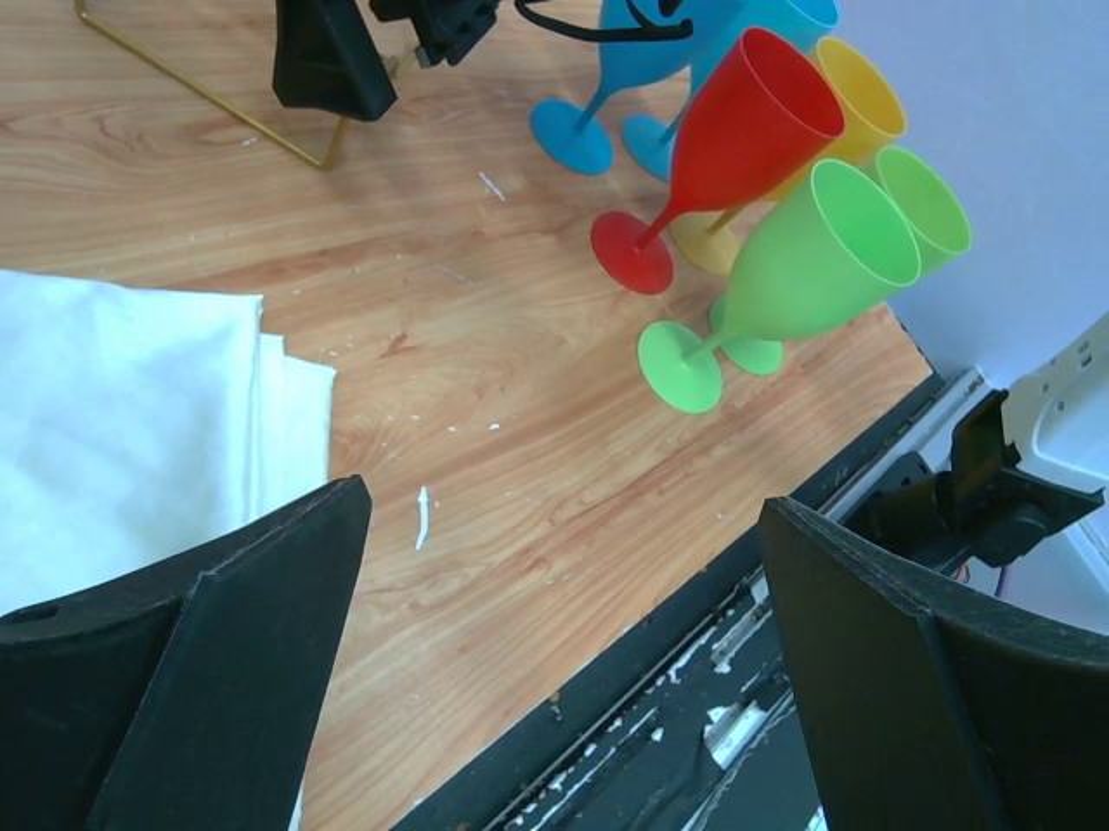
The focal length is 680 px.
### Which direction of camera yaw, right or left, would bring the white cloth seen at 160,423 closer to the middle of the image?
left

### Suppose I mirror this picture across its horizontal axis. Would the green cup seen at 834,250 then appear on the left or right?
right

